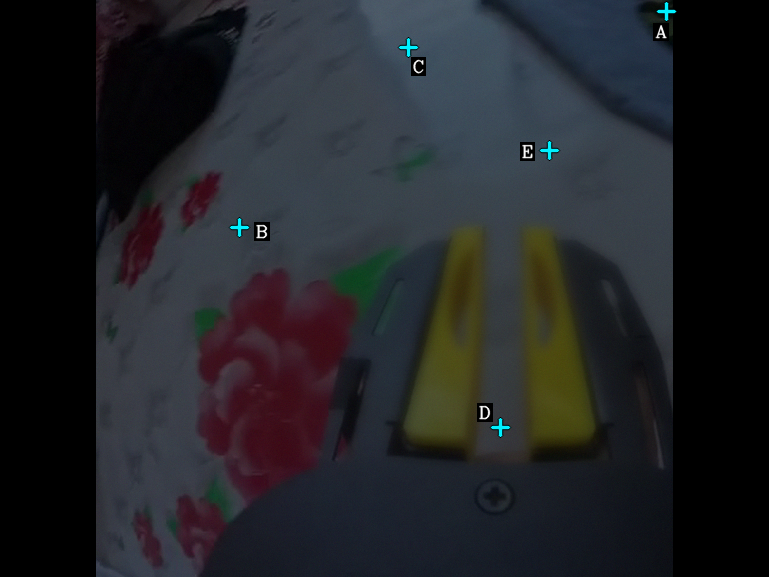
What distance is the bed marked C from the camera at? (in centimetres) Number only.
36.5
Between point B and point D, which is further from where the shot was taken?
point B
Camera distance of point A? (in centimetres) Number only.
19.7
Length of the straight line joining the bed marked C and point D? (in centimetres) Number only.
43.8
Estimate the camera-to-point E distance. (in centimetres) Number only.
24.8
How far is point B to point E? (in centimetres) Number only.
36.1
